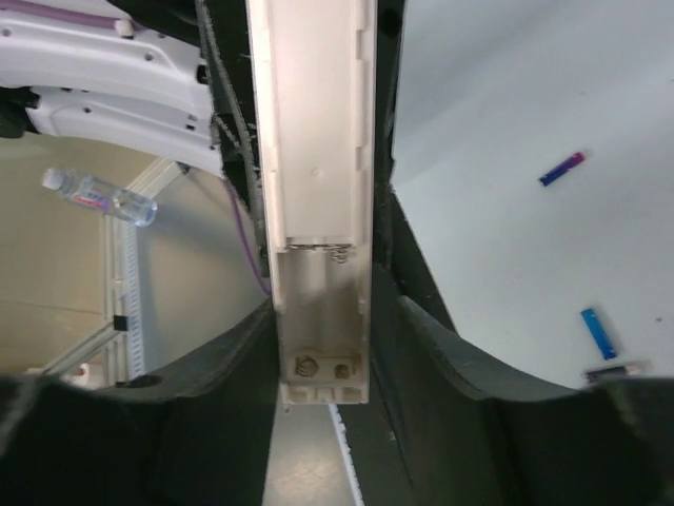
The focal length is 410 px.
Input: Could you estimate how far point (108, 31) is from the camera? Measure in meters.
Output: about 0.28 meters
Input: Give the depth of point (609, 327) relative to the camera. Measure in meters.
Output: about 0.34 meters
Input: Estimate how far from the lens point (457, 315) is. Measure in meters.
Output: about 0.42 meters
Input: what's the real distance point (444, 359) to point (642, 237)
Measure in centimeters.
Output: about 35 centimeters
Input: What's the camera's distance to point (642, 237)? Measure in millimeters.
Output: about 347 millimeters
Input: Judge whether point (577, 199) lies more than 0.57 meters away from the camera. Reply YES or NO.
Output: NO
